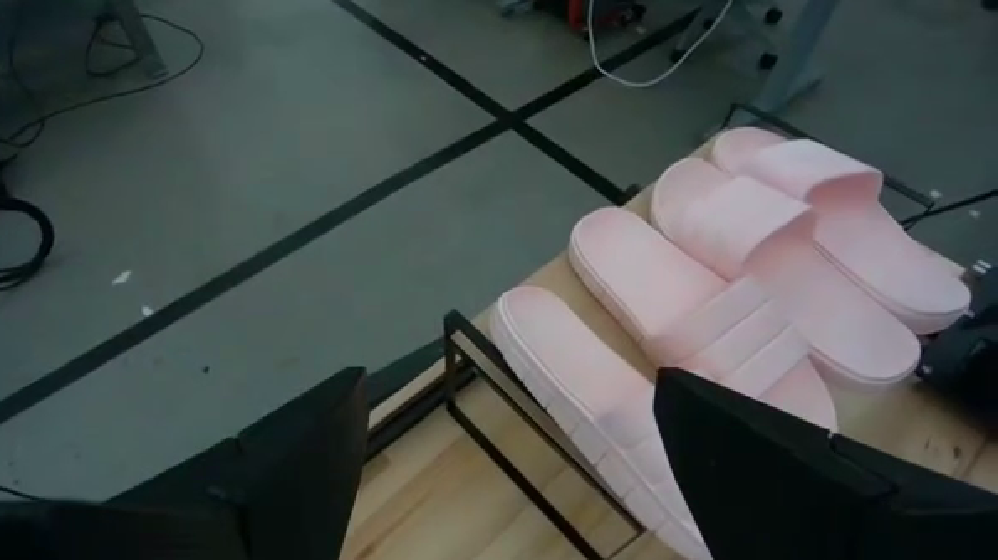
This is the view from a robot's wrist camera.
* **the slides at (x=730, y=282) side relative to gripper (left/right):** right
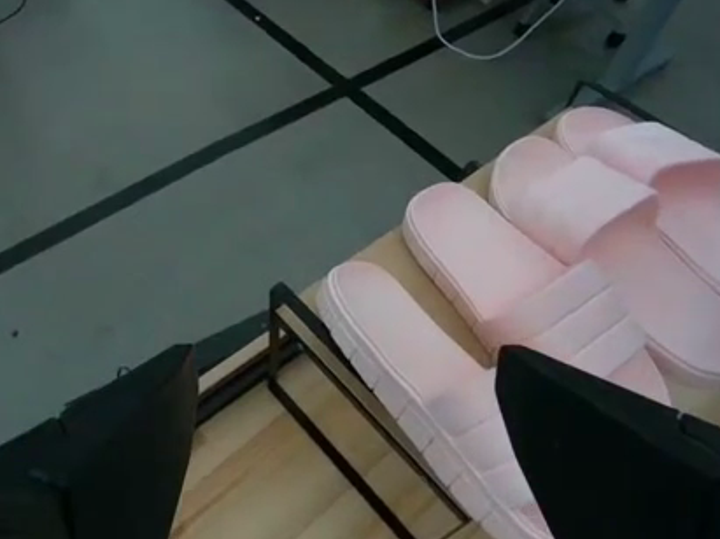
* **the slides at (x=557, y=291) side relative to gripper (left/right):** right
